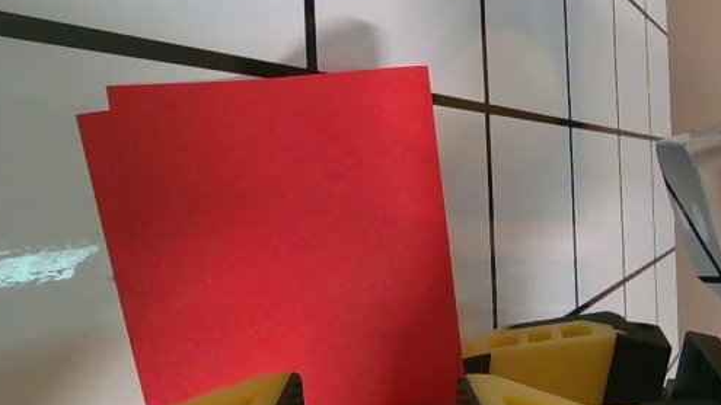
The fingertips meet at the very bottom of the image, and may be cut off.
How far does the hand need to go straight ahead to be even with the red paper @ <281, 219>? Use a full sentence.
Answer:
Moving straight along its axis, the tool tip reaches the level of the red paper @ <281, 219> after 0.043 metres.
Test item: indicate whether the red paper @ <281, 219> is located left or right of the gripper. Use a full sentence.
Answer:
Relative to the end effector, the red paper @ <281, 219> falls on the left.
